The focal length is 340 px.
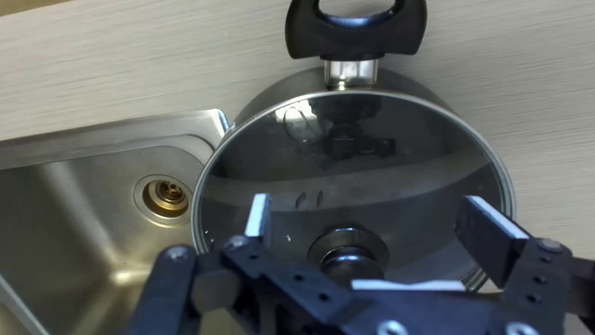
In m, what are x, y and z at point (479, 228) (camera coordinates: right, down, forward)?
(0.075, 0.025, 0.142)

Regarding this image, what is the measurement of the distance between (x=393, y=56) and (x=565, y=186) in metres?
0.240

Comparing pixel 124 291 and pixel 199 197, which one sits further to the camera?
pixel 124 291

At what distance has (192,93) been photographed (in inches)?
13.46

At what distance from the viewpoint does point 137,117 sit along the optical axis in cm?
35.9

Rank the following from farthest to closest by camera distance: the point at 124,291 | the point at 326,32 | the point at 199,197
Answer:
1. the point at 124,291
2. the point at 199,197
3. the point at 326,32

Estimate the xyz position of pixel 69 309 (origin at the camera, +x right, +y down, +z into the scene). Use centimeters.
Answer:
(-42.8, 26.1, 63.3)

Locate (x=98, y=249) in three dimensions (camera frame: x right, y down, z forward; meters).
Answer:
(-0.419, 0.168, 0.712)

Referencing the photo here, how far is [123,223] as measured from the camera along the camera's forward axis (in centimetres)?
69.5

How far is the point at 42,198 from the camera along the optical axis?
60.1 centimetres

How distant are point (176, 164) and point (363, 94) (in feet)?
1.524

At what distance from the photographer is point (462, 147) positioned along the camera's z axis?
25.1 centimetres

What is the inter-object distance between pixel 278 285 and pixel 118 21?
32.0 cm

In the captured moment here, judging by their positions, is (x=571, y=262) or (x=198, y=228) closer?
(x=571, y=262)

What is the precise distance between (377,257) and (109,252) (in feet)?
2.243

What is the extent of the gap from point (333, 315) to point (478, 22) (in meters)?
0.306

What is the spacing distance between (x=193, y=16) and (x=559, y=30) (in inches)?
12.58

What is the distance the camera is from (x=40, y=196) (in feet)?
1.958

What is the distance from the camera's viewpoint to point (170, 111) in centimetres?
35.4

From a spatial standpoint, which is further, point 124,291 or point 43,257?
point 124,291

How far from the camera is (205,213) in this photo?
0.935 feet

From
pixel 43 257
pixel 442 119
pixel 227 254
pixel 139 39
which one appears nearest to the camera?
pixel 227 254

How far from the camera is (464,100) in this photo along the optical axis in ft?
1.078
